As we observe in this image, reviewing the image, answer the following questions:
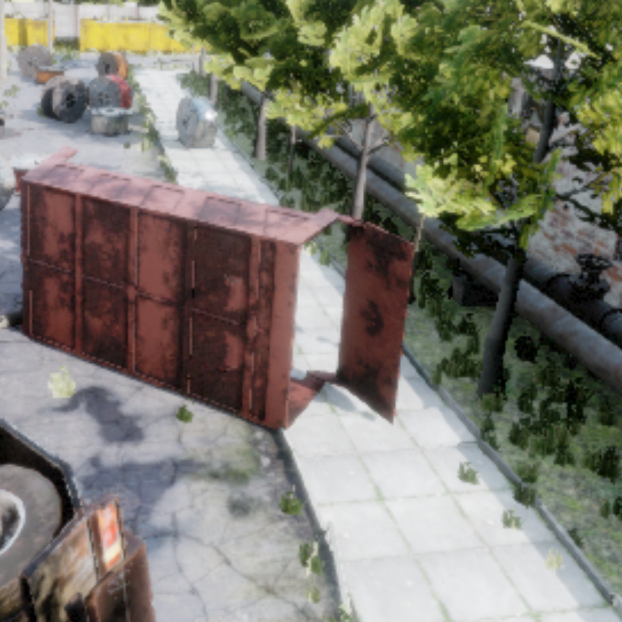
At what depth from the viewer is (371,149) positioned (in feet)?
60.8

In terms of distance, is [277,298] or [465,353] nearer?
[277,298]

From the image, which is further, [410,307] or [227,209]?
[410,307]

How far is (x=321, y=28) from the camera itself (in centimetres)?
1703

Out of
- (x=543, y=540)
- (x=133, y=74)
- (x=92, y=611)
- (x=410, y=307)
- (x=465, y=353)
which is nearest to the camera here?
(x=92, y=611)

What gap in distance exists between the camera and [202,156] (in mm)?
27681

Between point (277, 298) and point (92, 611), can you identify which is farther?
point (277, 298)

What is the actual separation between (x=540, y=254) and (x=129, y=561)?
51.6 ft

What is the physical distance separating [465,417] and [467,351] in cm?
173

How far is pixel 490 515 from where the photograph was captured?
10988mm

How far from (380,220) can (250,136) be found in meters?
11.9

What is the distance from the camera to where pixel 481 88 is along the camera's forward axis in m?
12.1

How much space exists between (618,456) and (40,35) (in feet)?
189

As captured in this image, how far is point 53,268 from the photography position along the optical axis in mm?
12843

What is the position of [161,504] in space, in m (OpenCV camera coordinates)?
(-2.05, 2.47, 10.34)

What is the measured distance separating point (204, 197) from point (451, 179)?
4071 millimetres

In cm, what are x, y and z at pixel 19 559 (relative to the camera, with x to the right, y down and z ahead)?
(-213, 174, 557)

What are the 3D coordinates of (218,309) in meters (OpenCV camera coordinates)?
(-1.49, -0.08, 11.71)

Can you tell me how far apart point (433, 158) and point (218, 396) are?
17.4 feet

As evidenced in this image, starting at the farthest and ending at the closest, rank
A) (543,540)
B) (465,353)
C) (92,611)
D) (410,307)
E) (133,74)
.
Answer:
(133,74)
(410,307)
(465,353)
(543,540)
(92,611)

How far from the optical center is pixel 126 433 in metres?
11.6

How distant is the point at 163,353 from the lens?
12.5 m

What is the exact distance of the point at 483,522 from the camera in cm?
1085
